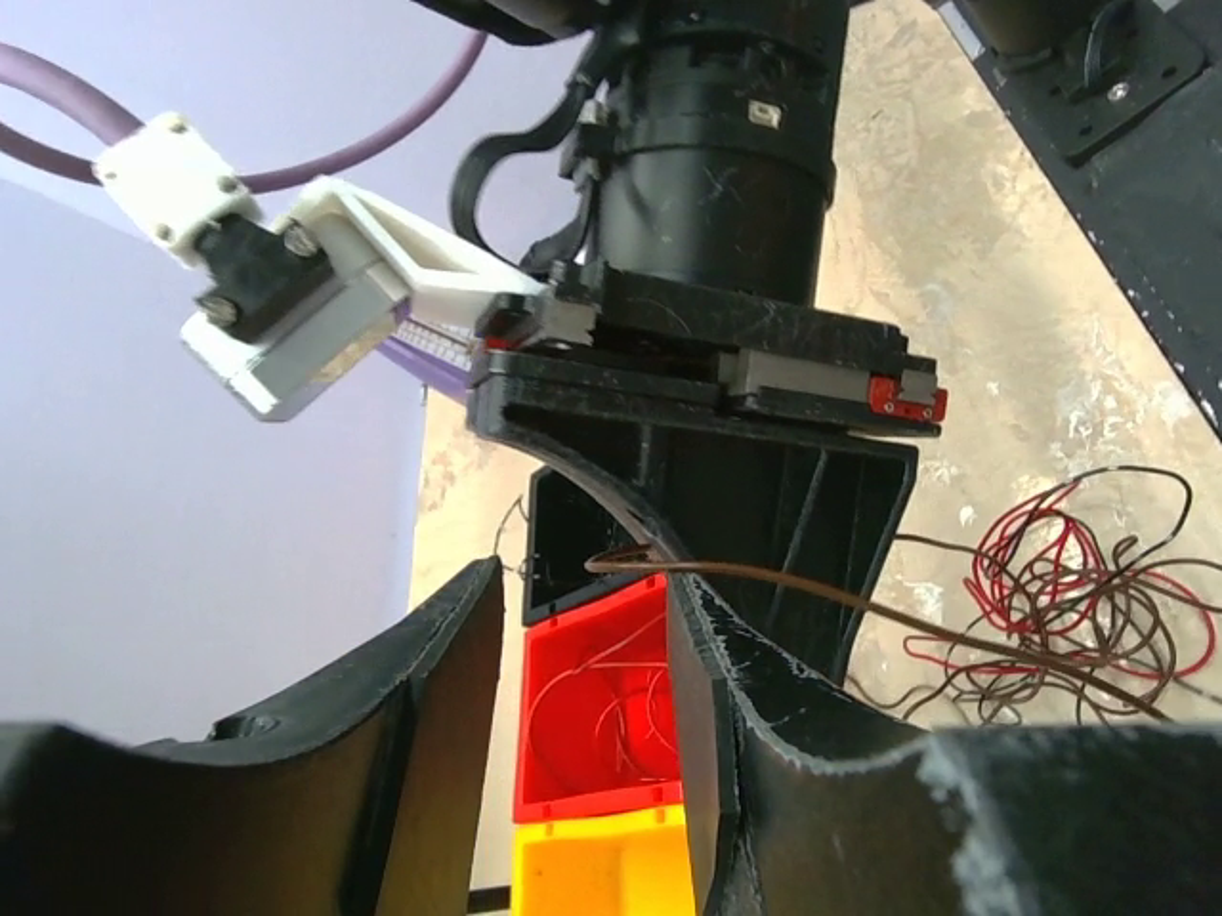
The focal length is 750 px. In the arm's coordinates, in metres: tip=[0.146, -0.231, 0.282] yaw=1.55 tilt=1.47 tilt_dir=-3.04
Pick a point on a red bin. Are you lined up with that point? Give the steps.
Red bin: pixel (594, 699)
Spot straight below the gripper: (1103, 763)
Offset right in the picture ≈ -0.283 m
Offset up in the picture ≈ 0.079 m
Picture right, in the arm's axes = (cos(yaw), sin(yaw)) = (cos(1.55), sin(1.55)) = (0.021, 1.000)
Picture up, in the arm's axes = (-sin(yaw), cos(yaw)) = (-1.000, 0.021)
Move = offset right × picture right + offset up × picture up = -0.283 × (0.021, 1.000) + 0.079 × (-1.000, 0.021) = (-0.085, -0.281) m
Target = tip + move = (0.146, -0.231) + (-0.085, -0.281) = (0.061, -0.512) m
Distance to move = √((-0.085)² + (-0.281)²) = 0.294 m
Lined up (within 0.02 m)? 0.294 ≥ 0.02, so no
